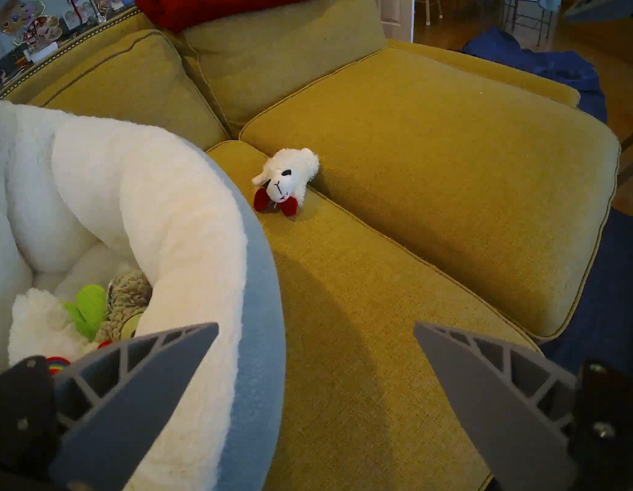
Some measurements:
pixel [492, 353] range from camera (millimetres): 79
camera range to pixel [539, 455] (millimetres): 49
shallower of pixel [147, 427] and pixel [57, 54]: pixel [147, 427]
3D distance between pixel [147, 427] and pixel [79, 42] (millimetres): 905
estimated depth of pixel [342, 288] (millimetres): 366
